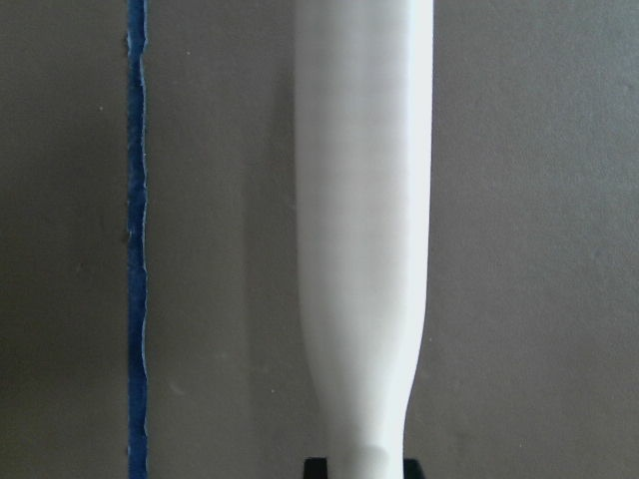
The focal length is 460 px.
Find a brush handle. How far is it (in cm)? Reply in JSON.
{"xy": [362, 50], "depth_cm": 12.5}
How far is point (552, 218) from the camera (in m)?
0.226
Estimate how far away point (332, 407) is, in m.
0.125
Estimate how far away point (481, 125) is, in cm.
22.3
